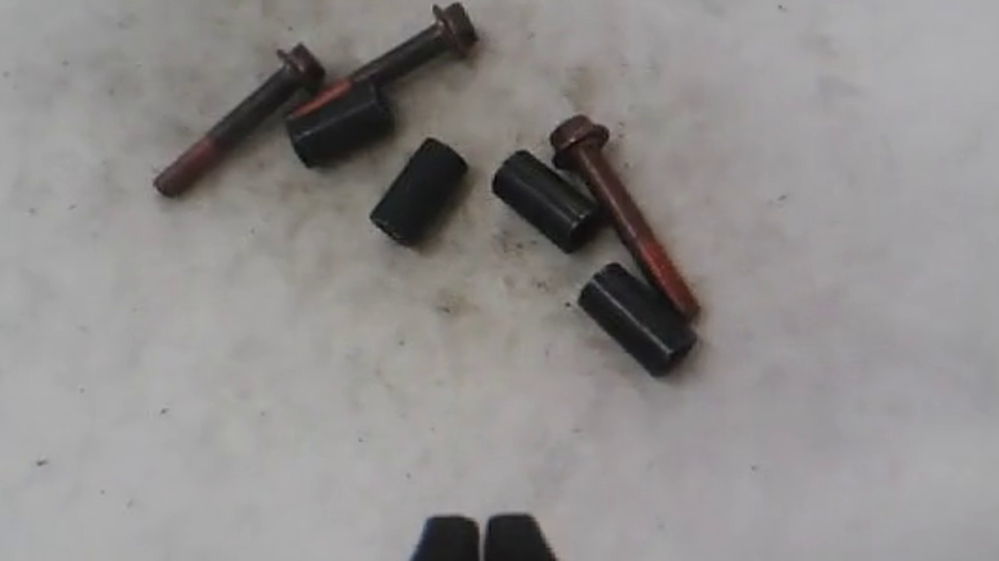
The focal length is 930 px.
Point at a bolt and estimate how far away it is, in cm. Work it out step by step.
Pixel: (301, 72)
Edge pixels: (170, 197), (312, 55)
Apparent size = sqrt((312 - 170)**2 + (197 - 55)**2) = 201 px
Physical size ~ 7.2 cm
Depth = focal length * physical size / apparent size = 930 * 7.2 / 201 = 33.3 cm
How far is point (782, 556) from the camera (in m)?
0.26
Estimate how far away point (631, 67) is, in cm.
31.3
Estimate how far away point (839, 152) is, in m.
0.29
